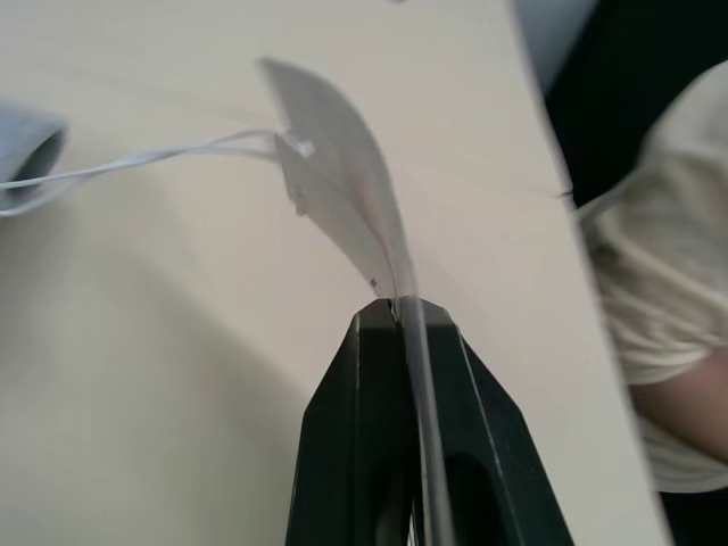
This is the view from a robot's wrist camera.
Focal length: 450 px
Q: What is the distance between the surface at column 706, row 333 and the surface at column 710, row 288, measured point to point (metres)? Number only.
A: 0.04
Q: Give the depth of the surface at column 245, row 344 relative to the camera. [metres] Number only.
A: 0.16
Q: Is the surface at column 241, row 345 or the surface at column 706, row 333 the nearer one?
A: surface at column 241, row 345
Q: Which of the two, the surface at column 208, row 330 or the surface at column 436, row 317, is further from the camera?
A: surface at column 208, row 330
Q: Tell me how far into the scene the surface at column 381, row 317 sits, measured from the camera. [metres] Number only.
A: 0.08
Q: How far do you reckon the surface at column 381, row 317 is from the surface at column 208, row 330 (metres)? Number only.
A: 0.10
